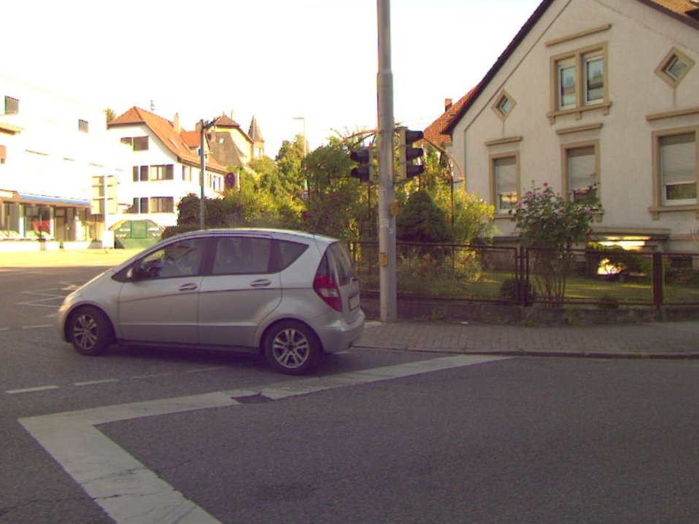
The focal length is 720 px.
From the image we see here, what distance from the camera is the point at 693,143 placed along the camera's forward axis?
22.0 meters

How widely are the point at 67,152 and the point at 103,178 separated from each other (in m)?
6.16

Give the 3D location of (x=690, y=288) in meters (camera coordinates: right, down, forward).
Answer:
(7.18, 0.50, 17.16)

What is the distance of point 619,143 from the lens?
77.9ft

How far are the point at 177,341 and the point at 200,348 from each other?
0.99 feet

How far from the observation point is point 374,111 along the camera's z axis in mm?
12090

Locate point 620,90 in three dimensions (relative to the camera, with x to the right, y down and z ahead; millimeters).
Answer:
(8094, -5075, 23626)

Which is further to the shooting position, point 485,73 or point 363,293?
point 485,73

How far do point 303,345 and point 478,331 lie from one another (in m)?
4.27

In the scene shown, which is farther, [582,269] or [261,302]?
[582,269]

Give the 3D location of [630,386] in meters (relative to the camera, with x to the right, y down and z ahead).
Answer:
(2.85, 1.22, 8.24)

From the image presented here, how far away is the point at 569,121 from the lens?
2505cm

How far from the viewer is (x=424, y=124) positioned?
69.9 m

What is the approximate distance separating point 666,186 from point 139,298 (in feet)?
63.7

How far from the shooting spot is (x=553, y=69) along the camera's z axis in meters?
25.7

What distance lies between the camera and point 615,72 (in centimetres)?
2375

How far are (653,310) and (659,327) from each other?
105 cm

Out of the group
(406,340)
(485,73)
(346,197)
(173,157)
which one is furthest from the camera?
(173,157)

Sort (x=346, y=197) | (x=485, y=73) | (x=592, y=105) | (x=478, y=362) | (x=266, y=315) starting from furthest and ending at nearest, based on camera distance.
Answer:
(x=485, y=73) > (x=592, y=105) > (x=346, y=197) > (x=478, y=362) > (x=266, y=315)

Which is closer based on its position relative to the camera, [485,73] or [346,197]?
[346,197]

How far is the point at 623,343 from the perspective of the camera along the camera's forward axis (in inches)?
437

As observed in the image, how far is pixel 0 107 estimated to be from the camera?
3949 centimetres

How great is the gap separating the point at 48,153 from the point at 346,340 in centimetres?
3956
